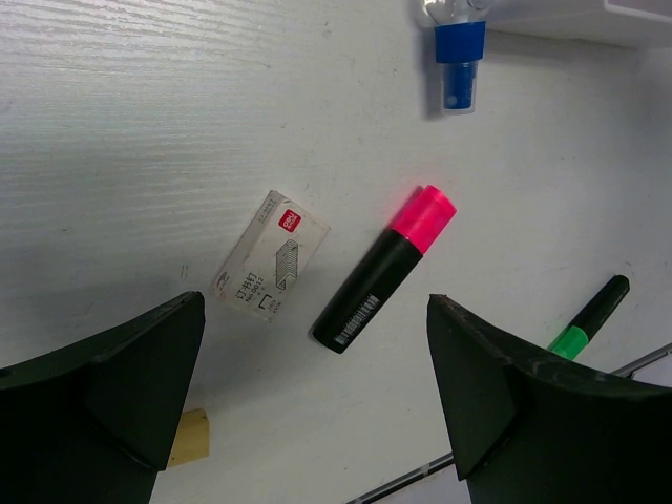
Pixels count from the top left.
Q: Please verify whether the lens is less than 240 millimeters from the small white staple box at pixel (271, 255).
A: Yes.
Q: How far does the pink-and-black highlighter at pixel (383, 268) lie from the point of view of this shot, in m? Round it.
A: 0.22 meters.
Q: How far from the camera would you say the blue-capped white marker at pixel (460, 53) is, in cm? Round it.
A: 19 centimeters.
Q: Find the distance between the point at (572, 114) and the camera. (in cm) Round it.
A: 28 centimeters.
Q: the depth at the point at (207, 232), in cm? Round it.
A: 18 centimeters.
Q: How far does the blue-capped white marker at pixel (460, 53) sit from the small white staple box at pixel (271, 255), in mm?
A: 128 millimeters.
